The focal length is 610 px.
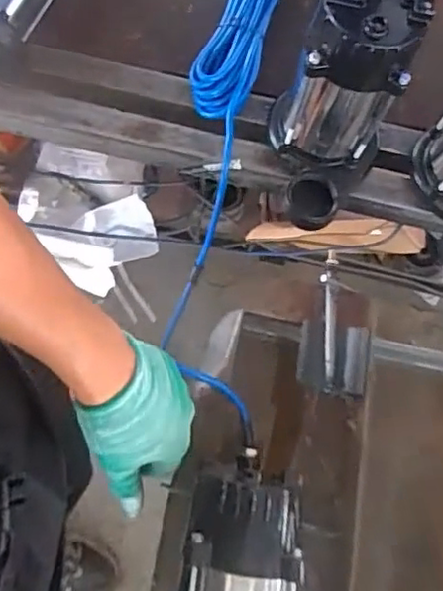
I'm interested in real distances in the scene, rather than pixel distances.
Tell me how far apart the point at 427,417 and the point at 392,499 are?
0.344ft

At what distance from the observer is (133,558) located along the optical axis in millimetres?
1352

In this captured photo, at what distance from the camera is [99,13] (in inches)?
27.55

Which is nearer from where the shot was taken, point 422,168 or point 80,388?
point 80,388

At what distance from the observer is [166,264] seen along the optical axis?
1373 millimetres

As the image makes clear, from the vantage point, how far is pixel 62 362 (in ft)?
1.53

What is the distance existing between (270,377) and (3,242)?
47.0cm

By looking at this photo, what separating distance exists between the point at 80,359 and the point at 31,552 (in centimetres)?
11.7

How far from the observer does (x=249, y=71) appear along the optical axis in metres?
0.63

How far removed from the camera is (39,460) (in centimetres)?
47.7

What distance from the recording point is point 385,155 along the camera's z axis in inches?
27.14

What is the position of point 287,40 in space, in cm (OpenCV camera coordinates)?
(8.1, -31.1, 69.2)

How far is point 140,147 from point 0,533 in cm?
38.8

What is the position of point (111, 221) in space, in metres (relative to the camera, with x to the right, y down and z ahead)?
(-0.221, -0.159, 1.231)

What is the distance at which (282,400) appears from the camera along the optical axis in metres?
0.81

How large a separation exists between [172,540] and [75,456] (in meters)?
0.12

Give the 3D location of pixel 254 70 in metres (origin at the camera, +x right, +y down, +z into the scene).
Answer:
(0.036, -0.250, 0.637)

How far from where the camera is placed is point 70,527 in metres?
1.37

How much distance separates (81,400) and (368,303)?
279 mm
